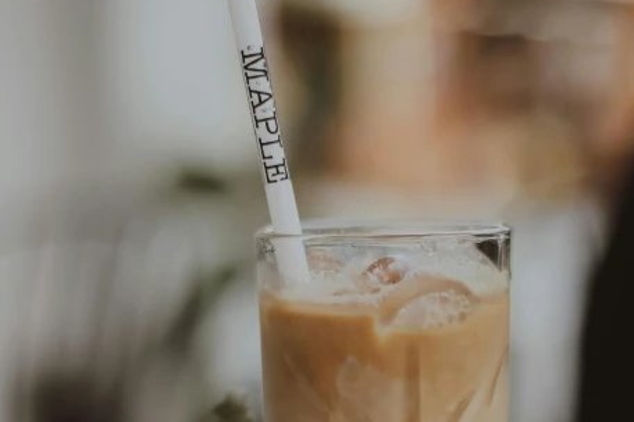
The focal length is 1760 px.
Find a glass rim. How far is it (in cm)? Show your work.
Pixel: (385, 232)
Edges: (255, 235), (510, 229)
Size in the image = √((510 − 255)² + (235 − 229)²) = 255 px
True size ≈ 7.7 cm
Distance from the camera = focal length × true size ÷ size in the image = 1760 × 7.7 ÷ 255 = 53.1 cm
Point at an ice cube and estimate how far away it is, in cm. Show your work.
Pixel: (427, 303)
Edges: (380, 311), (474, 296)
Size in the image = √((474 − 380)² + (311 − 296)²) = 95 px
True size ≈ 2.7 cm
Distance from the camera = focal length × true size ÷ size in the image = 1760 × 2.7 ÷ 95 = 50.0 cm
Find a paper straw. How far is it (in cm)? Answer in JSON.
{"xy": [263, 114], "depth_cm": 50.1}
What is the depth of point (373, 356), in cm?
49.6
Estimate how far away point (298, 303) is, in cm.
50.6
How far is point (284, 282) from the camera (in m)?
0.509
